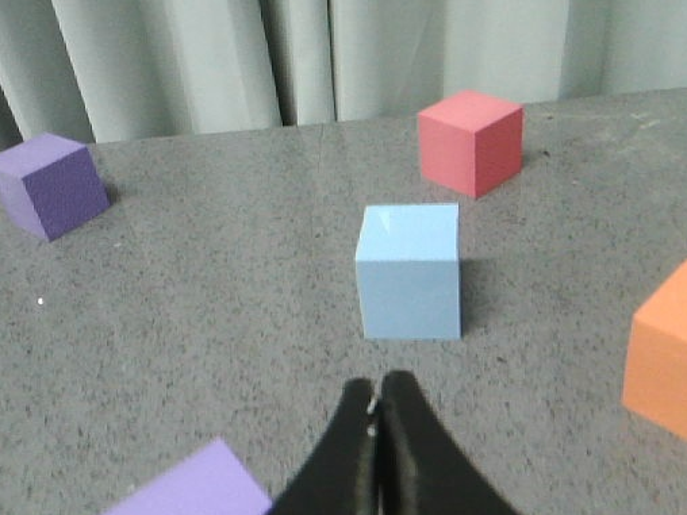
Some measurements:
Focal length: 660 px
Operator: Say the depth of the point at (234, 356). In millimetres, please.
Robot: Close to 420 millimetres.
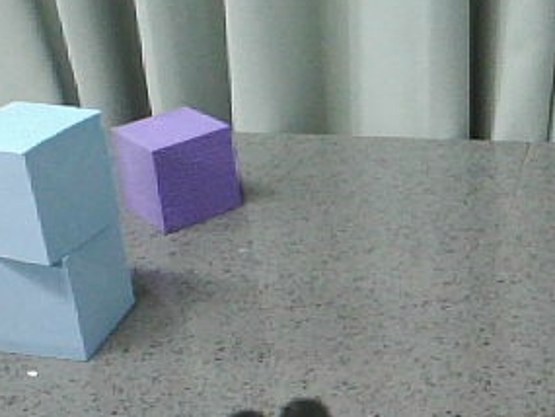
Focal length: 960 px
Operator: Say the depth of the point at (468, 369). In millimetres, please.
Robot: Close to 467 millimetres.
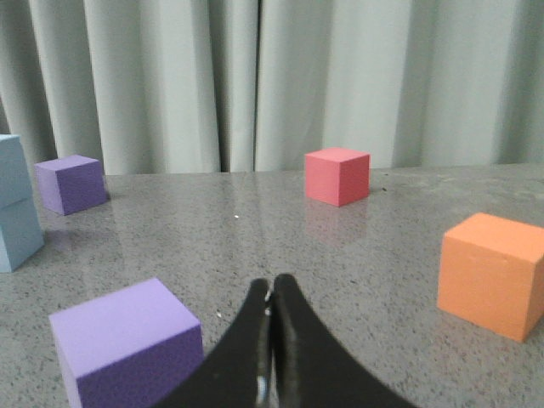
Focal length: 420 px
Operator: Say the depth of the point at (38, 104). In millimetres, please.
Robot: Close to 715 millimetres.
